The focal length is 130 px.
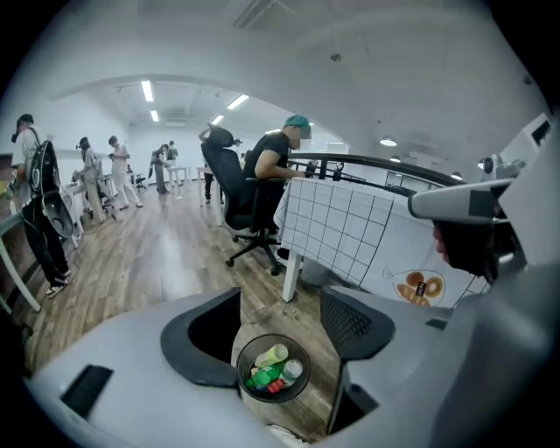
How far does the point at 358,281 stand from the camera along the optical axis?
0.389 m

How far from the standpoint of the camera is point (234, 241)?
136.0 cm

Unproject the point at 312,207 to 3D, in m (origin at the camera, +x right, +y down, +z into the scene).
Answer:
(0.119, -0.061, 0.480)

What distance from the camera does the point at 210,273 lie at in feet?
3.037

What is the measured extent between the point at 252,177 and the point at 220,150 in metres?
0.422

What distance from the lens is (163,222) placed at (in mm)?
1579

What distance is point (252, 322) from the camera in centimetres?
63.5

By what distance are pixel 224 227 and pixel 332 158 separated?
4.975ft

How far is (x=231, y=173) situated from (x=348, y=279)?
0.986 metres

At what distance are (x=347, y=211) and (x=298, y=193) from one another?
20.4 cm

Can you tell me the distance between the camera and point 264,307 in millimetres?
735

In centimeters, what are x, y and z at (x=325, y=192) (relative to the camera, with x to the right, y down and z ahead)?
(15.3, -10.9, 42.8)

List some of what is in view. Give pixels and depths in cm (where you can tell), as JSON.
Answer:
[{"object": "office chair", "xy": [234, 198], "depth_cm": 89.8}, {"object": "bin", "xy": [244, 378]}, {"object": "red can", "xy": [273, 385]}]

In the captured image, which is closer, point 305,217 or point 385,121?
point 305,217

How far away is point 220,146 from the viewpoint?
934mm

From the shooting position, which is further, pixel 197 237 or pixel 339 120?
pixel 339 120

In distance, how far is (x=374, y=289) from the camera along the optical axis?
350 millimetres

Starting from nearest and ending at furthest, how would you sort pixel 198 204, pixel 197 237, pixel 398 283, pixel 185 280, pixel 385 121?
pixel 398 283
pixel 185 280
pixel 197 237
pixel 198 204
pixel 385 121
